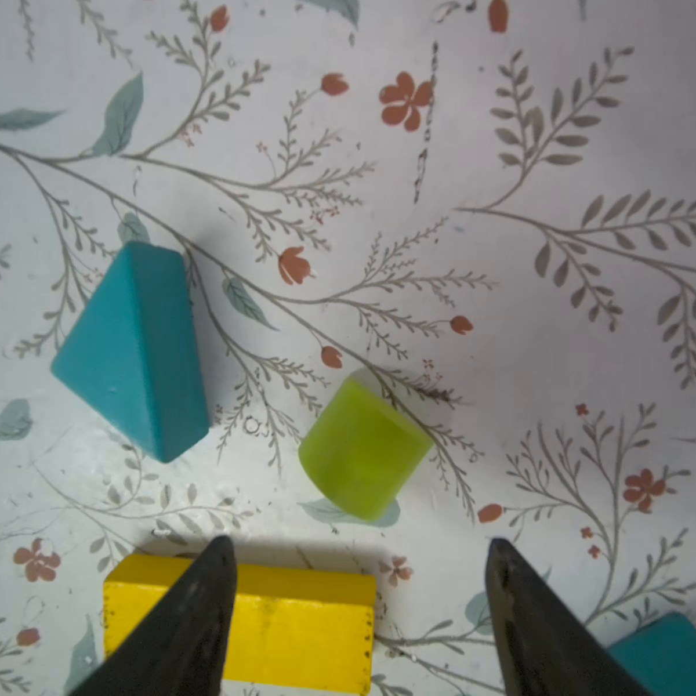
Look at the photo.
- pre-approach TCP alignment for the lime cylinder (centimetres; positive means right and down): +0, -1
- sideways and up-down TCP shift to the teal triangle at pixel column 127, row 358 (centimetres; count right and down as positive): -7, -4
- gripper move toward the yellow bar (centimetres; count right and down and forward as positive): -2, +4, +1
